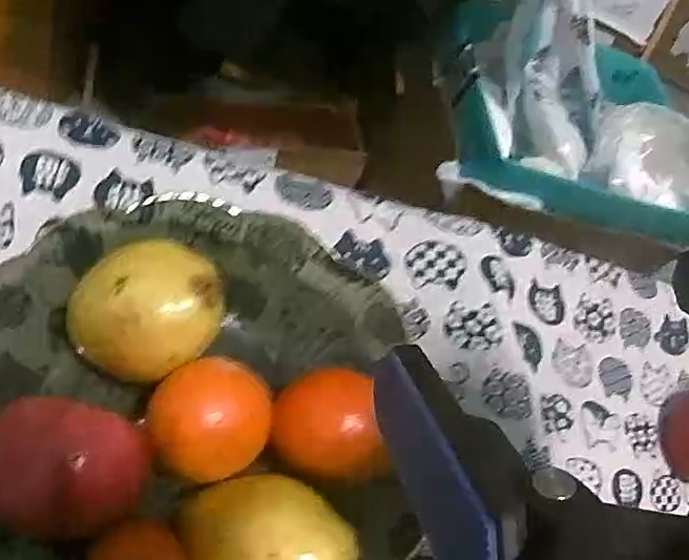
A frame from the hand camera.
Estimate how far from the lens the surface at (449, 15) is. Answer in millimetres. ~654 millimetres
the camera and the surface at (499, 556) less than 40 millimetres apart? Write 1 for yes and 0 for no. 0
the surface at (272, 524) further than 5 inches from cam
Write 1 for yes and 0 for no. 1
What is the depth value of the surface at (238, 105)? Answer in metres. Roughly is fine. ~0.79 metres
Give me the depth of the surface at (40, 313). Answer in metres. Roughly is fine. ~0.33 metres
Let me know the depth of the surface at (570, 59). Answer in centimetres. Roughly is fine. ~61 centimetres
